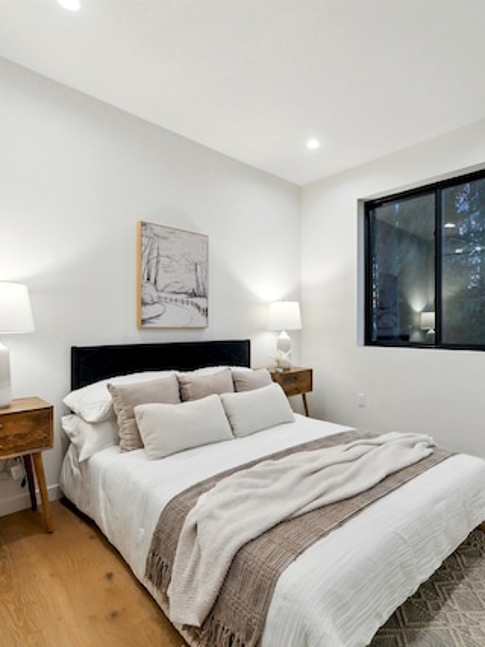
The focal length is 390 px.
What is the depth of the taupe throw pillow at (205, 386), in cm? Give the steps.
Edges: (179, 388), (232, 379)
True size ≈ 36.3 cm
Apparent size = √((232 - 179)² + (388 - 379)²) = 54 px
Distance = focal length × true size / apparent size = 390 × 36.3 / 54 = 262.2 cm
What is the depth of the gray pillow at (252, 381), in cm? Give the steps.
Edges: (232, 380), (270, 374)
True size ≈ 28.4 cm
Apparent size = √((270 - 232)² + (380 - 374)²) = 38 px
Distance = focal length × true size / apparent size = 390 × 28.4 / 38 = 291.5 cm
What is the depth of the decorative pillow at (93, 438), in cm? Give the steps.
Edges: (61, 427), (116, 427)
True size ≈ 31.9 cm
Apparent size = 116 - 61 = 55 px
Distance = focal length × true size / apparent size = 390 × 31.9 / 55 = 226.2 cm
